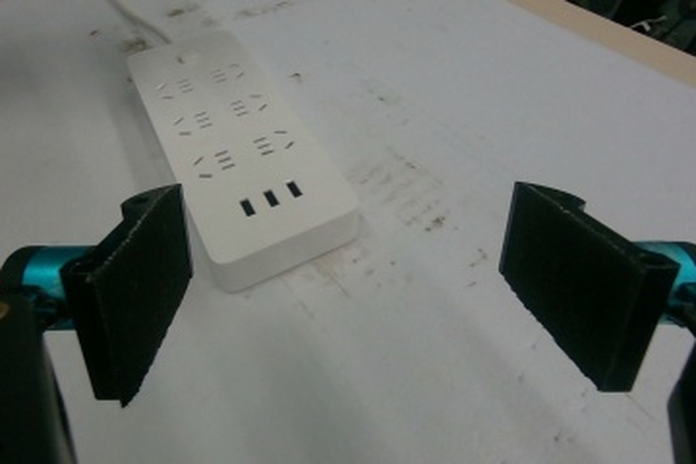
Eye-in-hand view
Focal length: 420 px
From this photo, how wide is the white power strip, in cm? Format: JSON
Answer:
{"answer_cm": 8.3}
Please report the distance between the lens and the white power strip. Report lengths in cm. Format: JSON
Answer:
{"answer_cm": 22.9}
